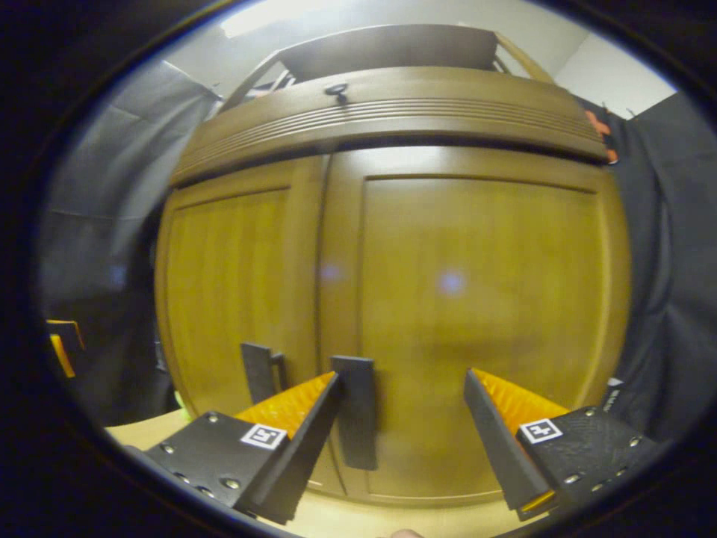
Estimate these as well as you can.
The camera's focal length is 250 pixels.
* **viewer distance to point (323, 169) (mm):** 192
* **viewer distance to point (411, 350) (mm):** 161
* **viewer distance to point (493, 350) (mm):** 145
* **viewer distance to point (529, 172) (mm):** 141
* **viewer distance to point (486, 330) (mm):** 148
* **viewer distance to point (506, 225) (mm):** 148
